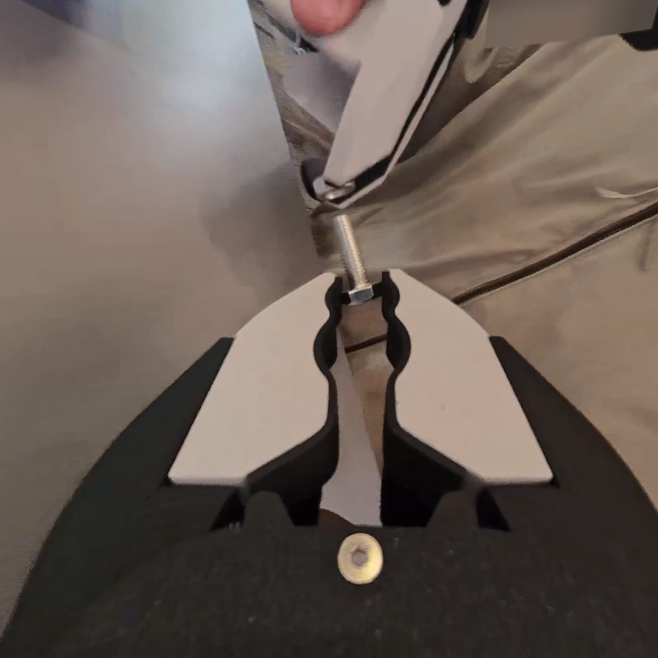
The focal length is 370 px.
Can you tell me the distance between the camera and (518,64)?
0.969ft

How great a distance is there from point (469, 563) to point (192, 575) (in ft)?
0.118

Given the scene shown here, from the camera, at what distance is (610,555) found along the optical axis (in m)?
0.052

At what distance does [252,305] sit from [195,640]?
0.208 meters

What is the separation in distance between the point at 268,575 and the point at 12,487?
13.9 cm

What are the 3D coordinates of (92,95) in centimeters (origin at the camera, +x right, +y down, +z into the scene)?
(-15.2, -15.4, 24.6)

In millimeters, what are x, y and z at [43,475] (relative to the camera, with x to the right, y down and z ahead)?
(-102, 52, 150)

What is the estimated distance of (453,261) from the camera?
0.295m

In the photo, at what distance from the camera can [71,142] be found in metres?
0.221

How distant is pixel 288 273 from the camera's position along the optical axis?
28.1 centimetres

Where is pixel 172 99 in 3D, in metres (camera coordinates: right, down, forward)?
(-0.121, -0.184, 0.293)

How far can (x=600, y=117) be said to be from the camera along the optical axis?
24.3cm

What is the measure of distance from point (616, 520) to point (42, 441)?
0.594ft

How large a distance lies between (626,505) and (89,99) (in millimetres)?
325

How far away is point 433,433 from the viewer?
2.76 inches

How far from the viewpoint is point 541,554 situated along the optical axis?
0.049 m

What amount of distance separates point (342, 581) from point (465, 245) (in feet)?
0.951

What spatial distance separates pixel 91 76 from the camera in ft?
0.830
